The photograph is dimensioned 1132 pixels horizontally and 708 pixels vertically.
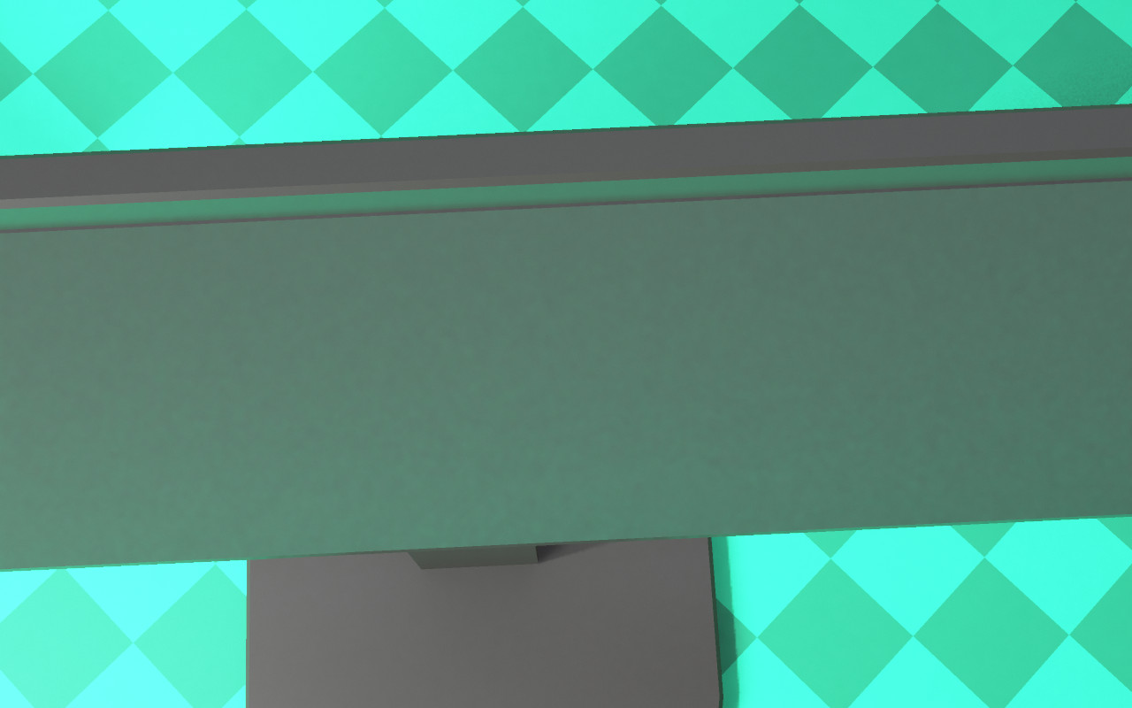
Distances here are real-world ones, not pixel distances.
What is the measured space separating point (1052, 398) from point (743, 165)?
17.6cm

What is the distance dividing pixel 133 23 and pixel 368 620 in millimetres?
342

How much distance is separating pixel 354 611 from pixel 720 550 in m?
0.175

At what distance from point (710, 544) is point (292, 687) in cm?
20.5

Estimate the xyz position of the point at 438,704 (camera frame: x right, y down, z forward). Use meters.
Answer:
(-0.059, 0.161, 0.664)

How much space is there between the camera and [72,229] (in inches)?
8.20

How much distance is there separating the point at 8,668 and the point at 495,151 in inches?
22.32

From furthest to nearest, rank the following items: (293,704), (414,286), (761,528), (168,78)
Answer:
(168,78), (293,704), (761,528), (414,286)

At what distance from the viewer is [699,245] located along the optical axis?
22.8 cm

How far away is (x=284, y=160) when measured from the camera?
201 millimetres

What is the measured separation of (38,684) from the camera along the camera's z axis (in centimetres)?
67.6

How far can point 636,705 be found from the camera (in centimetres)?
66.3

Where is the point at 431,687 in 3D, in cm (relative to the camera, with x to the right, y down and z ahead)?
(-6.2, 15.3, 66.6)

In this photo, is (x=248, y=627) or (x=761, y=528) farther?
(x=248, y=627)

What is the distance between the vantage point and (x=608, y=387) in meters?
0.314

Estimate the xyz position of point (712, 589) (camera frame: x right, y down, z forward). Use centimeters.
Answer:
(6.9, 11.0, 67.8)

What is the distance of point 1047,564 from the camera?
69.0cm

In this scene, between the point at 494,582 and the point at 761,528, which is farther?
the point at 494,582

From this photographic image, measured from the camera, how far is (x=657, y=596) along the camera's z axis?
2.219 ft

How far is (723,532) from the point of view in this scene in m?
0.539

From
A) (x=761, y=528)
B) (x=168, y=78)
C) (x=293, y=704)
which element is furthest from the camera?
(x=168, y=78)

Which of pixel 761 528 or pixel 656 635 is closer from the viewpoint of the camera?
pixel 761 528

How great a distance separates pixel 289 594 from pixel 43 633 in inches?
4.68
